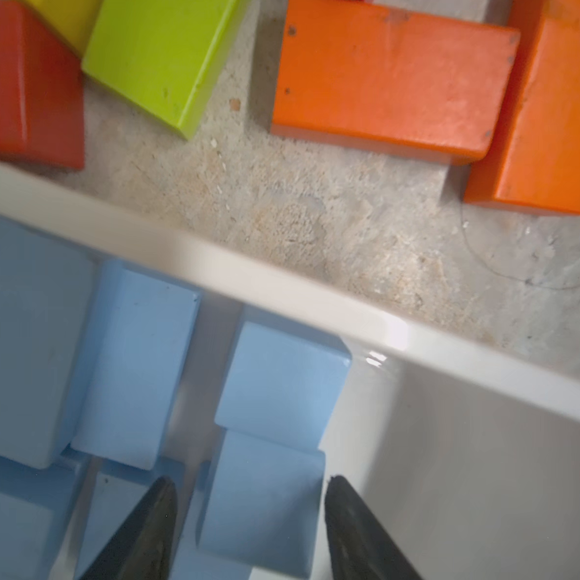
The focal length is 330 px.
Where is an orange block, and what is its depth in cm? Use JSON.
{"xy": [391, 80], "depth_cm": 8.6}
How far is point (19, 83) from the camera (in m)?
0.074
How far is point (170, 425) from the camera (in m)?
0.119
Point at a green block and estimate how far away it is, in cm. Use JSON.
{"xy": [160, 37], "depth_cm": 8.5}
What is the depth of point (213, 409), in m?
0.118
